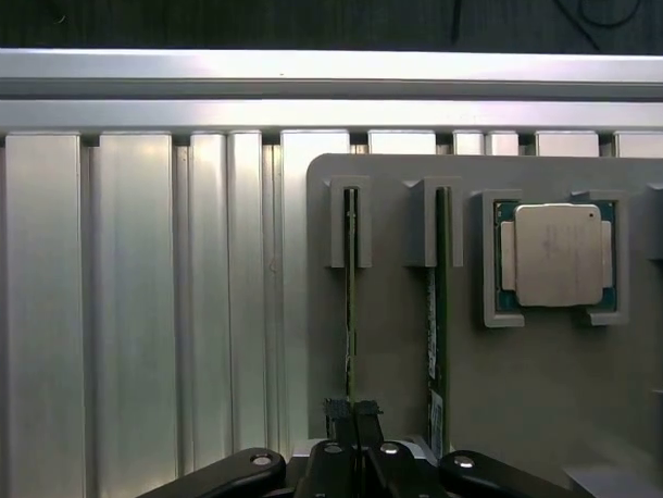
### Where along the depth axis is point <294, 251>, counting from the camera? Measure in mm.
Approximately 191 millimetres.

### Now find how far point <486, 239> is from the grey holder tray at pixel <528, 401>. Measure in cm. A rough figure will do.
Approximately 8 centimetres.

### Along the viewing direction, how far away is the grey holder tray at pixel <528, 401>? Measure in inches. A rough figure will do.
Approximately 7 inches.

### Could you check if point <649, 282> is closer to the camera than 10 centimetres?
No.

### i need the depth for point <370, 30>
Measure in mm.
Approximately 1057 millimetres.

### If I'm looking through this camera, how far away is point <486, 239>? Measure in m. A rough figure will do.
Approximately 0.18 metres.

